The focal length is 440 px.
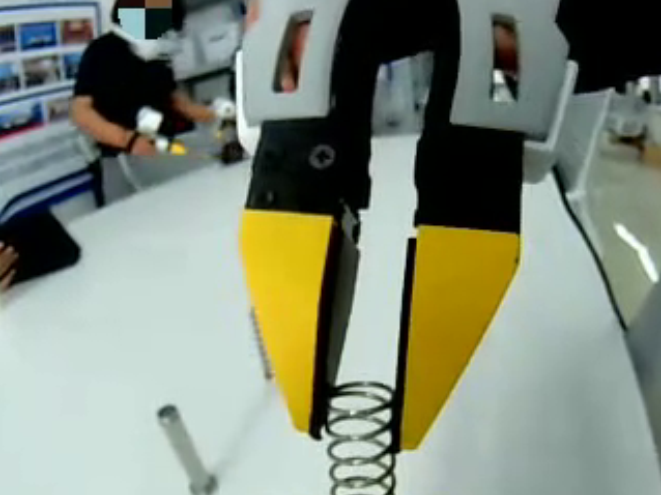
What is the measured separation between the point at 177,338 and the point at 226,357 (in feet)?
0.232

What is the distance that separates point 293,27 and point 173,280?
1.528 ft

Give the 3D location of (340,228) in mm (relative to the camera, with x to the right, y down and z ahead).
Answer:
(2, -4, 90)

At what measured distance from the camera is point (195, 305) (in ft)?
1.452

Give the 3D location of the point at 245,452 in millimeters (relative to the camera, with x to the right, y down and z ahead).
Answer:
(-53, 121, 238)

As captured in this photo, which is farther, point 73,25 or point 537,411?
point 73,25

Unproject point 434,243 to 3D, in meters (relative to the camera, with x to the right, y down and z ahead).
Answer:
(0.019, -0.001, 0.080)

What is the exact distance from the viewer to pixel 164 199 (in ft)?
3.528

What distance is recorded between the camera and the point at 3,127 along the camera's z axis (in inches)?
69.28

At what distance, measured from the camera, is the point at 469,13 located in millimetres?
90

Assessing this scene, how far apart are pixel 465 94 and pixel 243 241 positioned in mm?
55

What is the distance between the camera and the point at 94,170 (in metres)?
2.326

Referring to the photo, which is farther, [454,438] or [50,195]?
[50,195]

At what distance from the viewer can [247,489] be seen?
21.0cm

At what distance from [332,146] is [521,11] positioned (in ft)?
0.185

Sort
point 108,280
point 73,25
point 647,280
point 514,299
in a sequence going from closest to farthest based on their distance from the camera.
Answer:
point 514,299 → point 108,280 → point 647,280 → point 73,25

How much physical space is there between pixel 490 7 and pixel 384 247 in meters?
0.436

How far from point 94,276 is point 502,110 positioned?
0.650 m

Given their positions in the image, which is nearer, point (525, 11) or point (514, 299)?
point (525, 11)

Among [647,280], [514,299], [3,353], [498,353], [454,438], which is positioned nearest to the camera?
[454,438]

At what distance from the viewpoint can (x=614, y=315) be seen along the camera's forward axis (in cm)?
31.3

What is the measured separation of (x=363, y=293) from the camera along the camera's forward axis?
416mm

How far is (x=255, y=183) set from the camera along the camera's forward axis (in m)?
0.092
